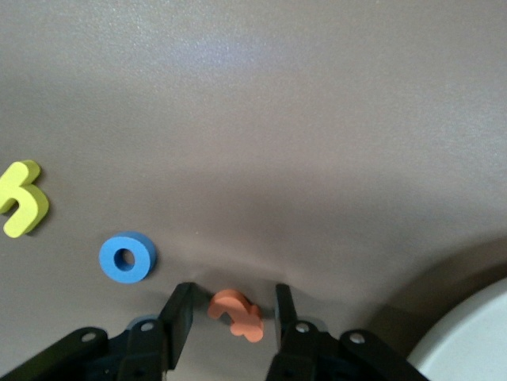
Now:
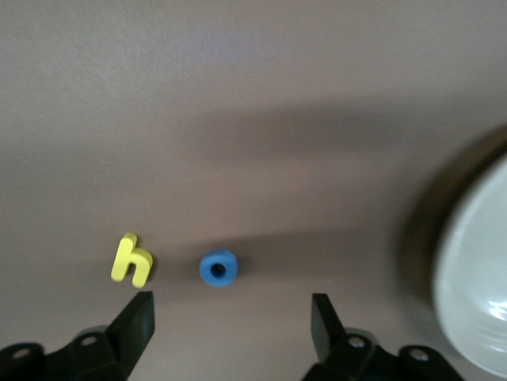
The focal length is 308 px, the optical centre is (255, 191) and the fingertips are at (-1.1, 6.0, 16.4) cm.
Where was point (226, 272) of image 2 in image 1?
[134, 267]
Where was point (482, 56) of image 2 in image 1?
out of view
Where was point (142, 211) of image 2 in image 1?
[63, 139]
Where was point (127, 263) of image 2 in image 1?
[9, 197]
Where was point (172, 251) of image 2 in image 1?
[79, 209]
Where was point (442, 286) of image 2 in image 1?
out of view
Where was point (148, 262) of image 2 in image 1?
[38, 209]
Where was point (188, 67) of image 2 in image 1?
out of view
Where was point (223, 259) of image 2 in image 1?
[137, 248]
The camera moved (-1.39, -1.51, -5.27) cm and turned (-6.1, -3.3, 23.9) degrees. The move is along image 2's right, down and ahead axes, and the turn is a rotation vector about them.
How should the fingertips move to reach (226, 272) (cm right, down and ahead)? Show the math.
Match in image 1: (134, 267)
Lens distortion: small
With the camera's turn undone = (134, 267) rotated by (6.1, 3.3, -23.9) degrees = (189, 270)
Shift in x = 189 − 226 = -37 px
Pixels from centre = 189 − 255 = -66 px
Depth = (focal length × move right − pixels from centre × move ahead) ÷ shift = (308 × (-1.39) − (-66) × (-5.27)) ÷ (-37) = (-428.12 − 347.82) ÷ (-37) = -775.94 ÷ (-37) = 21.0 cm
Right of the camera = (x − centre x) × depth ÷ focal length = (226 − 255) × 21.0 ÷ 308 = -2.0 cm
Down from the camera = (y − centre y) × depth ÷ focal length = (272 − 191) × 21.0 ÷ 308 = 5.5 cm
Offset = (right, down, depth) − fingertips = (-2.0, 5.5, 21.0) − (-1.1, 6.0, 16.4) = (-0.9, -0.5, 4.6) cm
Would closing now pinch that exact spot? no
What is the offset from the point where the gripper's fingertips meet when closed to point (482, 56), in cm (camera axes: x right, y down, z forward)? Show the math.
Match in image 1: out of view, so can't triangulate
Estimated depth ≈ 17.6 cm
Right of the camera ≈ 13.1 cm
Down from the camera ≈ -7.8 cm
Offset = (right, down, depth) − fingertips = (13.1, -7.8, 17.6) − (-1.1, 6.0, 16.4) = (14.2, -13.8, 1.2) cm
Would closing now pinch that exact spot? no
